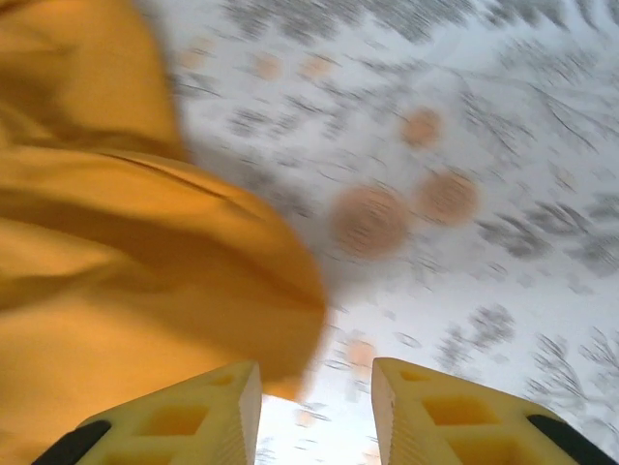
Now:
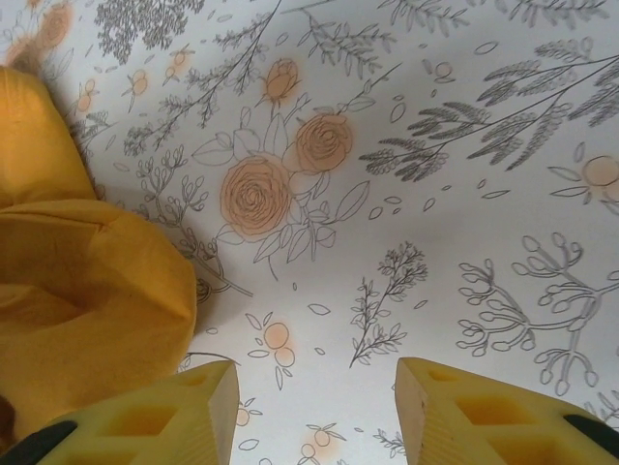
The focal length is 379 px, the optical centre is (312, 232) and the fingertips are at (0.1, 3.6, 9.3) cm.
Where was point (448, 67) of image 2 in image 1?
[571, 177]
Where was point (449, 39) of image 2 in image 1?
[579, 156]
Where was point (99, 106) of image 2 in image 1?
[209, 70]
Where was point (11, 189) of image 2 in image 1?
[87, 123]
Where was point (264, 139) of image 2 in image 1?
[392, 174]
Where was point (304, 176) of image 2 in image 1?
[422, 221]
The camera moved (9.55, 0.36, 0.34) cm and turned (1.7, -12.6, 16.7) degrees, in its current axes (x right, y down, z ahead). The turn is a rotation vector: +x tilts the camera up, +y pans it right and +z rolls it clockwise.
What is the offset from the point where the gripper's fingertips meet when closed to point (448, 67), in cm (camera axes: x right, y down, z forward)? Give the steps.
Same point in image 1: (571, 177)
Lens distortion: small
Corrected for the turn = (571, 177) rotated by (-1.7, 12.6, -16.7) degrees = (680, 79)
Disparity in x = 680 - 448 = 232 px
Pixels from centre = 680 - 312 = 368 px
Depth = (focal length * move right - pixels from centre * move ahead) / disparity = (379 * 9.55 - 368 * 0.34) / 232 = (3619.45 - 125.12) / 232 = 3494.33 / 232 = 15.1 cm
Right of the camera = (x - centre x) * depth / focal length = (448 - 312) * 15.1 / 379 = 5.4 cm
Down from the camera = (y - centre y) * depth / focal length = (67 - 232) * 15.1 / 379 = -6.6 cm
Offset = (right, down, depth) - fingertips = (5.4, -6.6, 15.1) - (0.1, 3.6, 9.3) = (5.3, -10.2, 5.8) cm
Would the fingertips close on that exact spot? no
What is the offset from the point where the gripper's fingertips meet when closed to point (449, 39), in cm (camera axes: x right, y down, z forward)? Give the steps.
Same point in image 1: (579, 156)
Lens distortion: small
Corrected for the turn = (579, 156) rotated by (-1.7, 12.6, -16.7) degrees = (683, 52)
Disparity in x = 683 - 449 = 234 px
Pixels from centre = 683 - 312 = 371 px
Depth = (focal length * move right - pixels from centre * move ahead) / disparity = (379 * 9.55 - 371 * 0.34) / 234 = (3619.45 - 126.14) / 234 = 3493.31 / 234 = 14.9 cm
Right of the camera: about 5.5 cm
Down from the camera: about -7.7 cm
Offset = (right, down, depth) - fingertips = (5.5, -7.7, 14.9) - (0.1, 3.6, 9.3) = (5.4, -11.3, 5.6) cm
Would the fingertips close on that exact spot? no
